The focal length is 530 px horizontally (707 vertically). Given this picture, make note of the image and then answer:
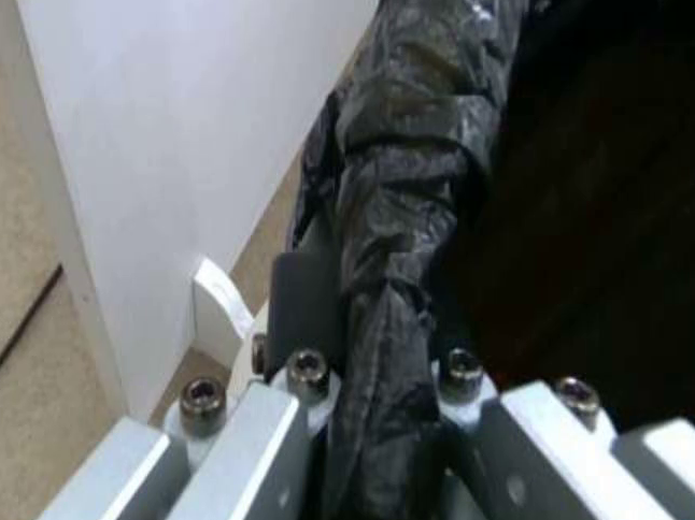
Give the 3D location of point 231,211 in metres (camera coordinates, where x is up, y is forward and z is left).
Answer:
(0.038, 0.536, 0.120)

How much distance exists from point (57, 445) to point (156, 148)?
296mm

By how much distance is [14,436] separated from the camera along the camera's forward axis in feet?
1.635

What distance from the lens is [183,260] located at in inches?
18.06

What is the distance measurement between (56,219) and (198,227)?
0.172 m

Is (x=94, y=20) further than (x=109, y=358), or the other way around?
(x=109, y=358)

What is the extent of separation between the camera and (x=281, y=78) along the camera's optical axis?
542 millimetres

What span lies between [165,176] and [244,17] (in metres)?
0.117

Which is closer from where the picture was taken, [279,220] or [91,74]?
[91,74]

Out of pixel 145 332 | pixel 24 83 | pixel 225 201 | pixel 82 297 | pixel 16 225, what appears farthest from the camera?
pixel 16 225

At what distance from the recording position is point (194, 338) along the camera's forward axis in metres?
0.559

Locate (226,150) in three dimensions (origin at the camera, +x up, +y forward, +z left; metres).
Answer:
(0.074, 0.468, 0.110)

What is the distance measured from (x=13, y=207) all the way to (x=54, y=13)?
48.6 centimetres

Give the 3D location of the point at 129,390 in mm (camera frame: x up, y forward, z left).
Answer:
(-84, 440, 187)

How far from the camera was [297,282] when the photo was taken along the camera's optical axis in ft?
0.392

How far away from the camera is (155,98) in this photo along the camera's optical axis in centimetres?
32.4

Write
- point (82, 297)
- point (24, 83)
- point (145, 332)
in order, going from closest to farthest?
1. point (24, 83)
2. point (82, 297)
3. point (145, 332)

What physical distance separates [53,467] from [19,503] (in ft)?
0.117

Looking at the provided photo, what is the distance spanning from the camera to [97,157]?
28.8cm

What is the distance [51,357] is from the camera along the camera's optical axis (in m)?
0.540

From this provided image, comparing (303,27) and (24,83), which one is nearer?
(24,83)

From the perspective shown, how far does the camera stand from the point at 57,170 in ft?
0.874

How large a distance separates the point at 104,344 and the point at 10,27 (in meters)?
0.215
